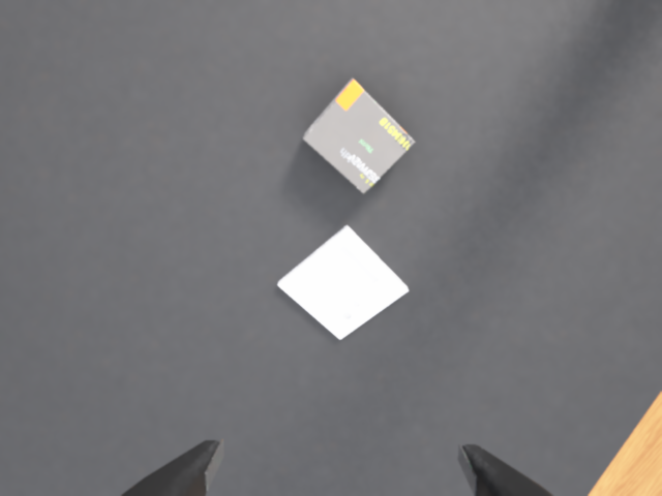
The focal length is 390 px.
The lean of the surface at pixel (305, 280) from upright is 90°.
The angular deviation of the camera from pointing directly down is 27°.
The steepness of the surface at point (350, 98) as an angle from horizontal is 0°.
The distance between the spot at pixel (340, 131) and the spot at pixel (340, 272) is 17.2 cm.
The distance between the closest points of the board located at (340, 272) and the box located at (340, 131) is 5.2 cm.
